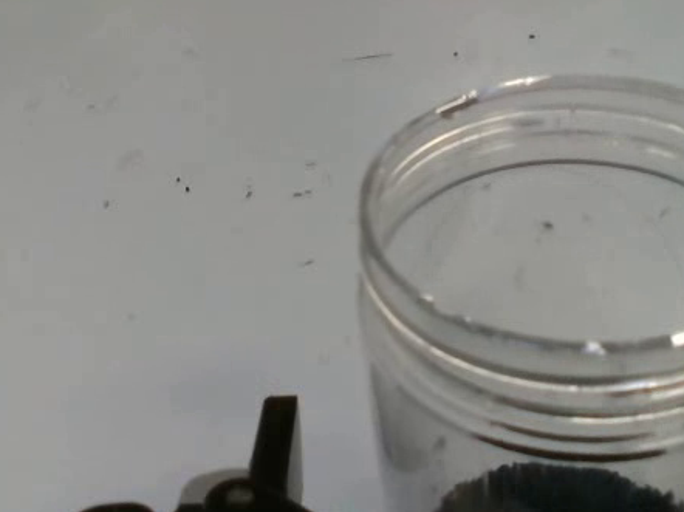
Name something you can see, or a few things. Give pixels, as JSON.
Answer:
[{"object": "jar", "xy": [585, 339]}]

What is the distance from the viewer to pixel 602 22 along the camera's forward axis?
0.525 metres

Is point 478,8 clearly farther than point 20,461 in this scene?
Yes

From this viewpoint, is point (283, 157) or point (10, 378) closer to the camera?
point (10, 378)

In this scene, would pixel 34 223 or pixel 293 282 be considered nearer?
pixel 293 282

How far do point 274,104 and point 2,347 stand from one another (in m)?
0.197

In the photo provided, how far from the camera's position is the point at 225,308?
38.9 cm

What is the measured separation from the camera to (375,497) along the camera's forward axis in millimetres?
311

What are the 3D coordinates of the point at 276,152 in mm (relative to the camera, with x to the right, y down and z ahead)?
(-33, -52, 471)

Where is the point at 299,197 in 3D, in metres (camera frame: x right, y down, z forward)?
(-0.020, -0.028, 0.440)

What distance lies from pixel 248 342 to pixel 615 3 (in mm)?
310

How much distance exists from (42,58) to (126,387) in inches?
11.46

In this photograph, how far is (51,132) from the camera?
0.509 metres

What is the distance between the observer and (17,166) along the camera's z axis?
1.597 feet

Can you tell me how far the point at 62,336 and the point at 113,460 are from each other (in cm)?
7.3

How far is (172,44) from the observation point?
568mm

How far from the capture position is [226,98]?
515 mm

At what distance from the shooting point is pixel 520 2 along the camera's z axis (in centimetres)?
55.5
